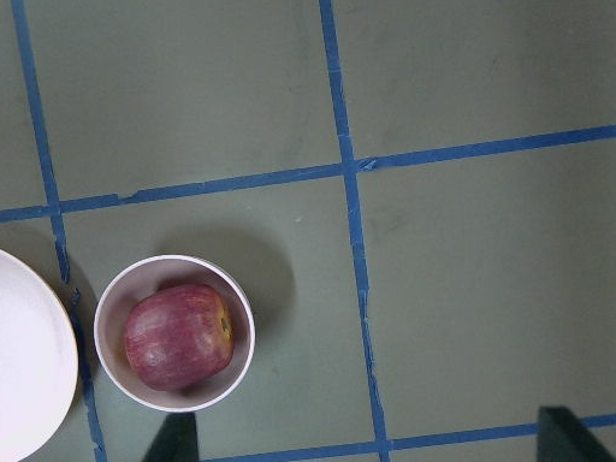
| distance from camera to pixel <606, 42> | 41.5 cm |
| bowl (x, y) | <114, 300> |
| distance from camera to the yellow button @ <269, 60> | Not in the image |
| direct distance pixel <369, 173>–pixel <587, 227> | 17.7 cm |
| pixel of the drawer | Drawer not found |
